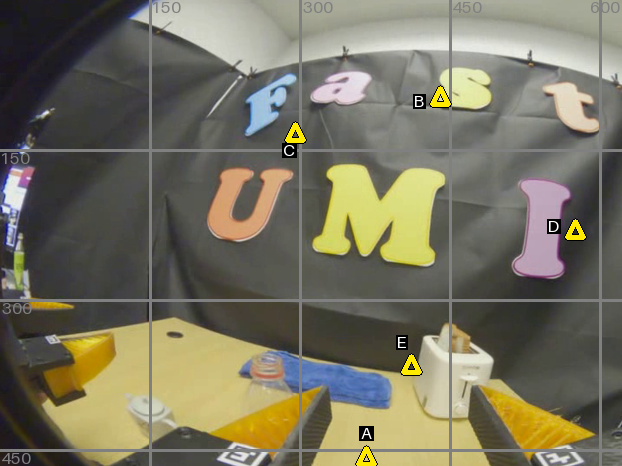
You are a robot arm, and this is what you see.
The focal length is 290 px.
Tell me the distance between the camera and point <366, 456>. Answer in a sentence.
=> From the lens, point <366, 456> is about 288 millimeters away.
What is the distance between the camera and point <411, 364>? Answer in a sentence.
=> The image puts point <411, 364> at a depth of 668 millimeters.
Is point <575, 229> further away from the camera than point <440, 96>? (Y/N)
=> N
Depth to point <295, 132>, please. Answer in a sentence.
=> Point <295, 132> has a depth from the camera of 1091 millimeters.
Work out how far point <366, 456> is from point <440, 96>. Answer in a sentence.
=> In the real scene, point <366, 456> and point <440, 96> are separated by 1201 millimeters, point to point.
